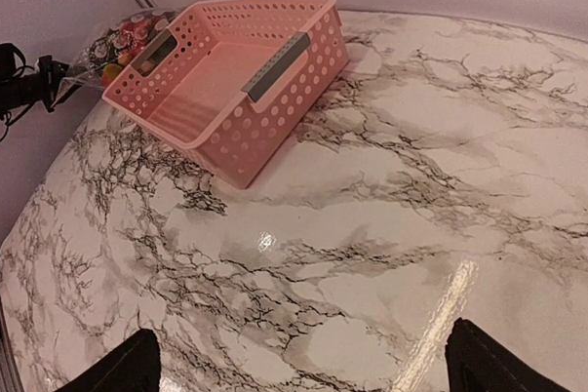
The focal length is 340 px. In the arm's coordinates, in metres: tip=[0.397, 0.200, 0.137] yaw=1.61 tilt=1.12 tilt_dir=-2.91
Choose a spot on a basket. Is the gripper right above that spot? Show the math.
Basket: pixel (244, 63)
Spot straight below the gripper: (375, 368)
Error right in the picture ≈ -0.127 m
Error up in the picture ≈ 0.382 m
Picture right, in the arm's axes = (cos(yaw), sin(yaw)) = (cos(1.61), sin(1.61)) = (-0.039, 0.999)
Picture up, in the arm's axes = (-sin(yaw), cos(yaw)) = (-0.999, -0.039)
Move = error right × picture right + error up × picture up = -0.127 × (-0.039, 0.999) + 0.382 × (-0.999, -0.039) = (-0.377, -0.142) m
Target = tip + move = (0.397, 0.200) + (-0.377, -0.142) = (0.020, 0.058) m
Distance to move = √((-0.377)² + (-0.142)²) = 0.403 m
Lined up (within 0.02 m)? 0.403 ≥ 0.02, so no
